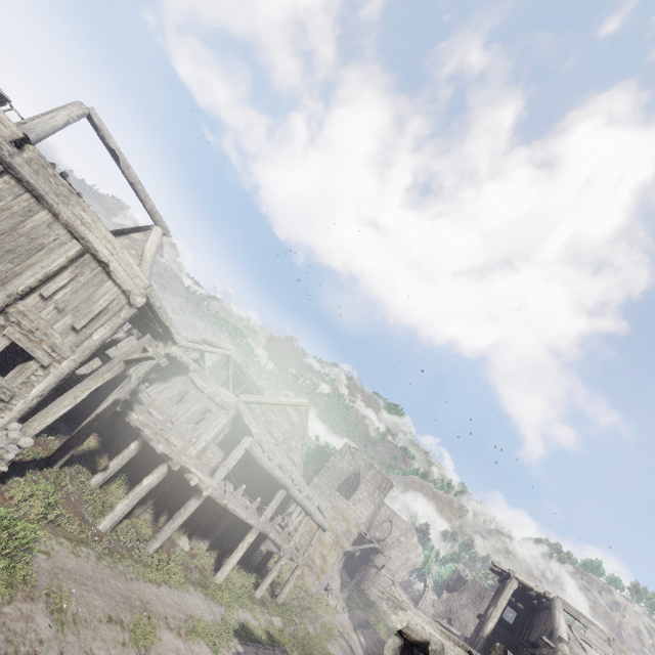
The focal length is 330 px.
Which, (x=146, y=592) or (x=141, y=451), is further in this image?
(x=141, y=451)

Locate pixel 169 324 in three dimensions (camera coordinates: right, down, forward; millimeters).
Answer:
(-5643, -91, 11688)

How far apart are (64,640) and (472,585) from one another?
52.7 meters

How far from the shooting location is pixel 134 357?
29.0 feet

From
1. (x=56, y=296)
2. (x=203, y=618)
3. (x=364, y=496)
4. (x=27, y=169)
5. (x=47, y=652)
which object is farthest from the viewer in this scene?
(x=364, y=496)

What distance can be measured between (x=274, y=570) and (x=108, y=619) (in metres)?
12.8

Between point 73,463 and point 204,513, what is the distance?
21.1ft

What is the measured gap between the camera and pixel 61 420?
47.4 ft

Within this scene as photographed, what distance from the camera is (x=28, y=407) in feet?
31.1

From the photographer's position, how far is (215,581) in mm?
14594

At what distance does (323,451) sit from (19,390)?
35797 mm

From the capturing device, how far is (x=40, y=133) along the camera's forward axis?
28.7 feet

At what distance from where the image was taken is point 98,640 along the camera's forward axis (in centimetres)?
677

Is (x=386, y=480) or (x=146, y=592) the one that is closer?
(x=146, y=592)

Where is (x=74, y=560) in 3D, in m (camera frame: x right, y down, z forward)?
(-6.15, 5.65, 7.95)

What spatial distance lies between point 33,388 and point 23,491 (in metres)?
2.88

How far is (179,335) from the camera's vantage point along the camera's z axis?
1243 cm

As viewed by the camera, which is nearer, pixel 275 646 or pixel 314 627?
pixel 275 646

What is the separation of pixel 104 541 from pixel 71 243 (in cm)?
882

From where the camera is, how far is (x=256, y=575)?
1888 centimetres

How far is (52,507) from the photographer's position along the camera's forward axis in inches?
345

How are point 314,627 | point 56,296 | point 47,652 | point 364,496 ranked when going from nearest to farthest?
point 47,652 → point 56,296 → point 314,627 → point 364,496

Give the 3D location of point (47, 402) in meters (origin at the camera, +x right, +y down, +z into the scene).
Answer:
(-12.35, 3.32, 14.45)
